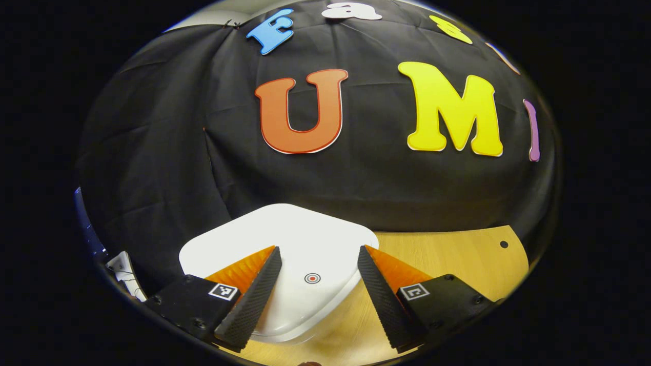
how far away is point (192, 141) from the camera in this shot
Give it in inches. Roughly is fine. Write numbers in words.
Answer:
seventeen inches
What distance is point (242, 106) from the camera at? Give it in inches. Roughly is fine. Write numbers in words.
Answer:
eighteen inches
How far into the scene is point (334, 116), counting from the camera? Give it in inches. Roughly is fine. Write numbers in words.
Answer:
sixteen inches
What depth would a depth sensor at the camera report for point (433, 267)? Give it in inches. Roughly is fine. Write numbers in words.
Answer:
thirteen inches
